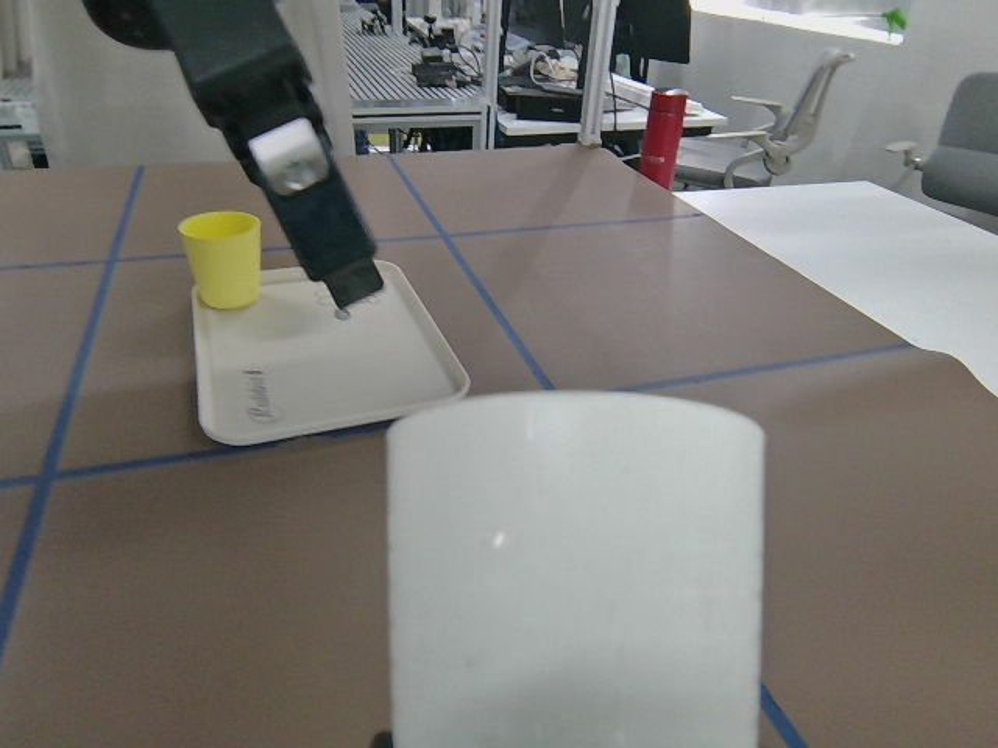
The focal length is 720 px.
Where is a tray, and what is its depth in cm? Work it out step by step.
Pixel: (286, 370)
Edge pixels: (197, 368), (435, 325)
Size in pixels = sqrt((435 - 197)^2 + (368 - 325)^2) = 242 px
Real size ≈ 22.2 cm
Depth = focal length * real size / size in pixels = 720 * 22.2 / 242 = 66.0 cm
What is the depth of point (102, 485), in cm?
51.4
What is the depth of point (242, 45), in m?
0.278
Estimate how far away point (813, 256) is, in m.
1.229
